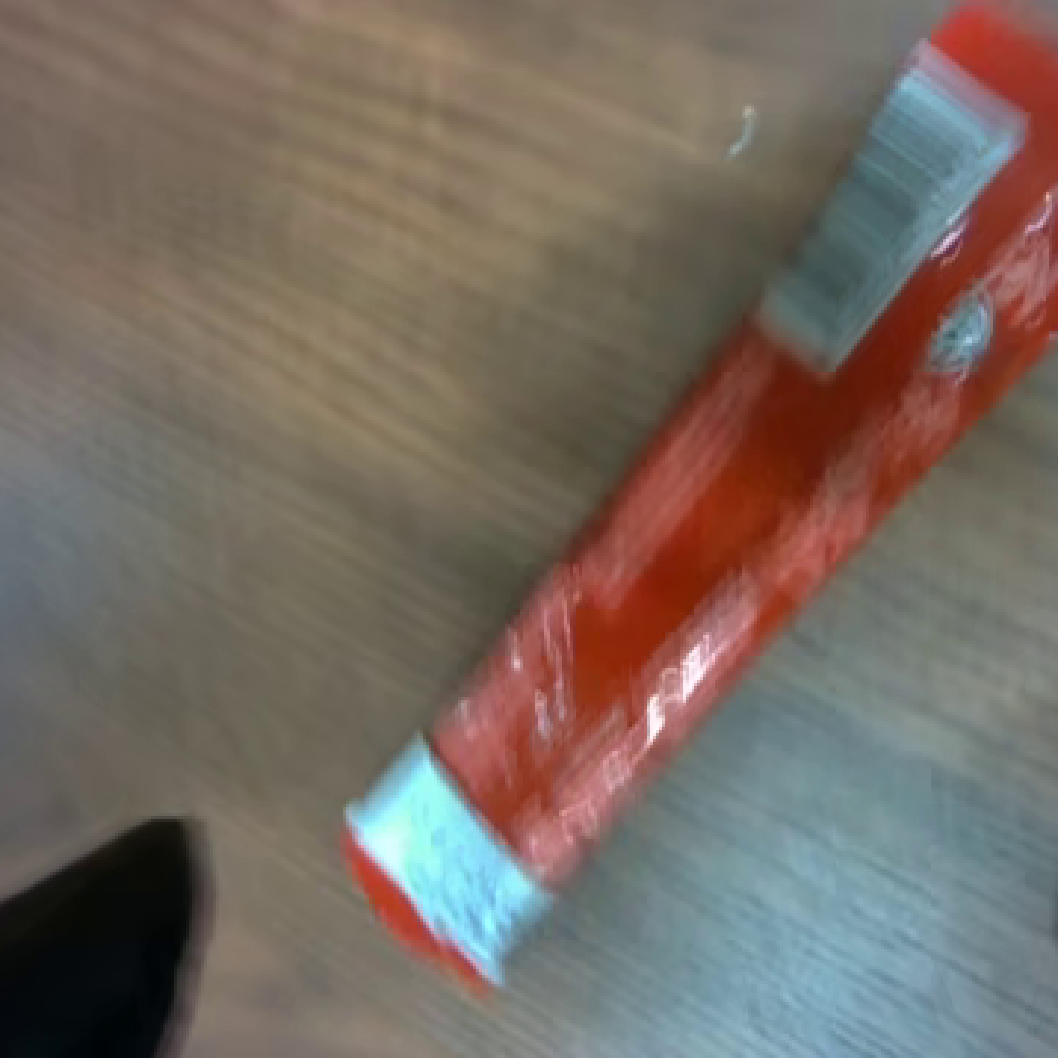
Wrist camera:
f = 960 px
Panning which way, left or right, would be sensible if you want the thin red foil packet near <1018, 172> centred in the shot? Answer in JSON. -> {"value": "right"}
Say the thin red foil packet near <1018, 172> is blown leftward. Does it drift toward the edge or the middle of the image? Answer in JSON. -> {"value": "the middle"}
